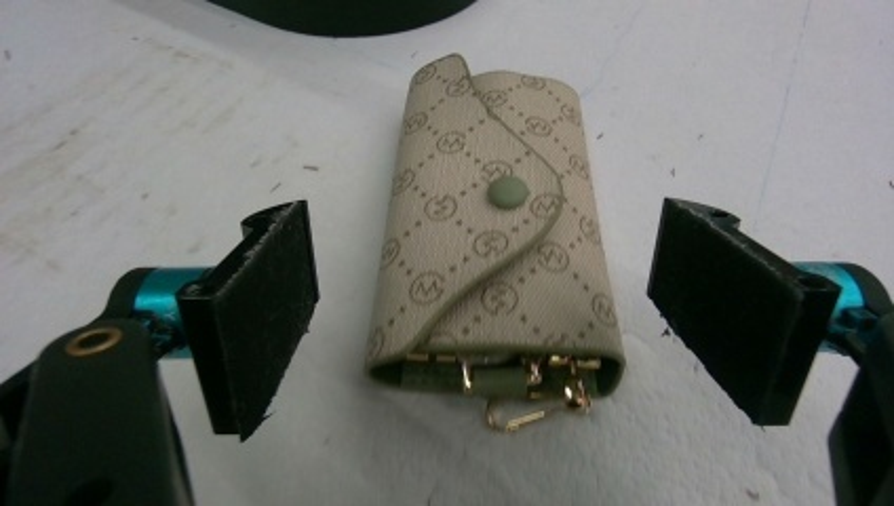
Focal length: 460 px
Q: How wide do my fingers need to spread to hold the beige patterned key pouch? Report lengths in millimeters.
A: roughly 57 millimetres
